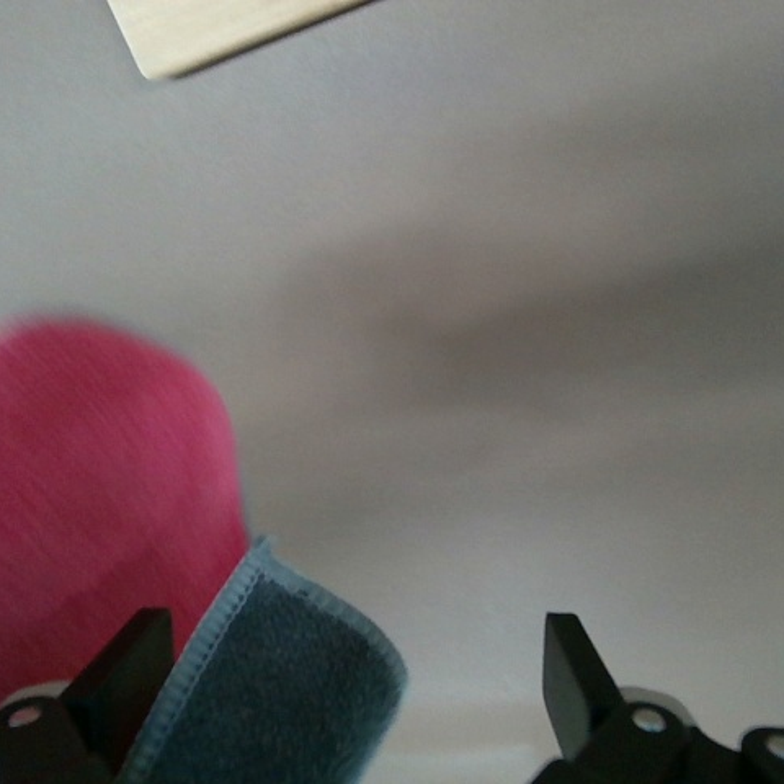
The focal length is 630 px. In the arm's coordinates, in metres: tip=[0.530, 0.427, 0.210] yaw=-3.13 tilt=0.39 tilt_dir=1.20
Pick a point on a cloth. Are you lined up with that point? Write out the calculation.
Cloth: pixel (288, 685)
Spot straight below the gripper: (364, 624)
Offset right in the picture ≈ -0.015 m
Offset up in the picture ≈ -0.003 m
Picture right, in the arm's axes = (cos(yaw), sin(yaw)) = (cos(-3.13), sin(-3.13)) = (-1.000, -0.012)
Picture up, in the arm's axes = (-sin(yaw), cos(yaw)) = (0.012, -1.000)
Move = offset right × picture right + offset up × picture up = -0.015 × (-1.000, -0.012) + (-0.003) × (0.012, -1.000) = (0.015, 0.003) m
Target = tip + move = (0.530, 0.427) + (0.015, 0.003) = (0.545, 0.430) m
Distance to move = √(0.015² + 0.003²) = 0.015 m
Lined up (within 0.02 m)? 0.015 < 0.02, so yes
